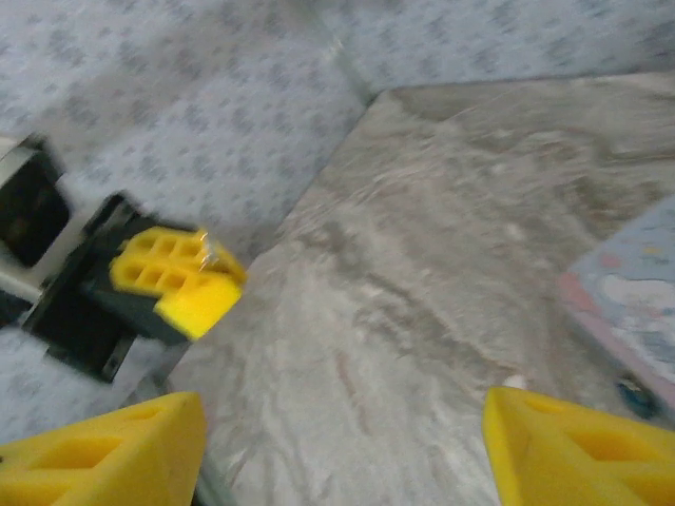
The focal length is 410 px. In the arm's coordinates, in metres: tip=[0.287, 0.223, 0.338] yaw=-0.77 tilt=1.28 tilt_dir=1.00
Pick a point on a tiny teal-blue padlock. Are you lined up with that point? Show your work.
Tiny teal-blue padlock: pixel (635, 395)
Going straight down, the gripper lands: below the picture
Offset right in the picture ≈ 0.069 m
Offset up in the picture ≈ 0.094 m
Picture right, in the arm's axes = (cos(yaw), sin(yaw)) = (cos(-0.77), sin(-0.77)) = (0.718, -0.696)
Picture up, in the arm's axes = (-sin(yaw), cos(yaw)) = (0.696, 0.718)
Move = offset right × picture right + offset up × picture up = 0.069 × (0.718, -0.696) + 0.094 × (0.696, 0.718) = (0.115, 0.019) m
Target = tip + move = (0.287, 0.223) + (0.115, 0.019) = (0.402, 0.242) m
Distance to move = √(0.115² + 0.019²) = 0.117 m
Lined up (within 0.02 m)? 0.117 ≥ 0.02, so no
